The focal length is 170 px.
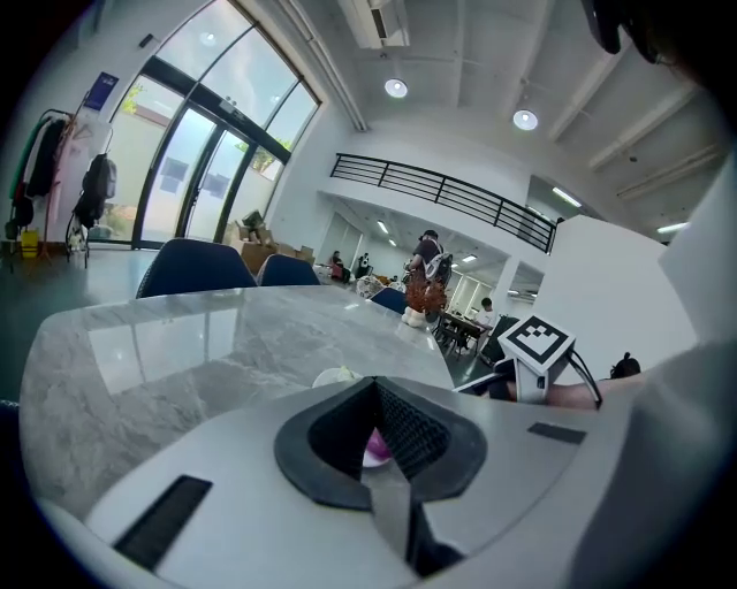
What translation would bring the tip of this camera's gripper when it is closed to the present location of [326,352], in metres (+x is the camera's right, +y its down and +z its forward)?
(-0.108, 0.079, 0.265)

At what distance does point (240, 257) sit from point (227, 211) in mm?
3292

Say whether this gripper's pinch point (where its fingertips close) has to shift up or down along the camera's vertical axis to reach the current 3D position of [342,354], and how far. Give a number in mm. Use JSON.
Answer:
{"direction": "down", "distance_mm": 90}

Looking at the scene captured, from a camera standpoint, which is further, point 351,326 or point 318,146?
point 318,146

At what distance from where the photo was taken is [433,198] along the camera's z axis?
3.669m

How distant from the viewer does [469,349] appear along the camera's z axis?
3.307 meters

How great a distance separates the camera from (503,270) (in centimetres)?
338.5

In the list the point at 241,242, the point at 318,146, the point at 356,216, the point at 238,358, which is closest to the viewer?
the point at 238,358

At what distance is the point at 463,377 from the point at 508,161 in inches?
202.46

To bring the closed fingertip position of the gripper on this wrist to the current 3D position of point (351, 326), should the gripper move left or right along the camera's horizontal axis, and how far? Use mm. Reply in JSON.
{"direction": "left", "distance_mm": 72}

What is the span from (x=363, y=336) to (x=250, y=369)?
0.348m

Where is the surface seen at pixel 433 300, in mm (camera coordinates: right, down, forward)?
(298, 33, 798)

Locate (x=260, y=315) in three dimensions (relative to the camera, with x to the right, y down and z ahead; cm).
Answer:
(-28.3, 5.7, 40.4)

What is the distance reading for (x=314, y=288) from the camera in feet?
2.841

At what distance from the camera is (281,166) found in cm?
317.4

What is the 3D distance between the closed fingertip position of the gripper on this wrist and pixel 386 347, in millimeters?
425

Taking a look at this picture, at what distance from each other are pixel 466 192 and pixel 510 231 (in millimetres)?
1375

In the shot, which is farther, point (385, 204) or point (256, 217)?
point (385, 204)

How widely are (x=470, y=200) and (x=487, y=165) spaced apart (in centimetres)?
119.0

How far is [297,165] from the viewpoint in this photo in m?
3.243

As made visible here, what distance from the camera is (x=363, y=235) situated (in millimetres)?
6233

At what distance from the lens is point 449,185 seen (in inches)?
138.94

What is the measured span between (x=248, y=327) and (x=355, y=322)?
36.2 centimetres

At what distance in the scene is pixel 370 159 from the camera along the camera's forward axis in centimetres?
390.9

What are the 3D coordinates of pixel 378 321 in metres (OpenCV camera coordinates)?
(0.033, 0.121, 0.749)

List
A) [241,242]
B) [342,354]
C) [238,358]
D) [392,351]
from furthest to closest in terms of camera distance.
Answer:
[241,242], [392,351], [342,354], [238,358]
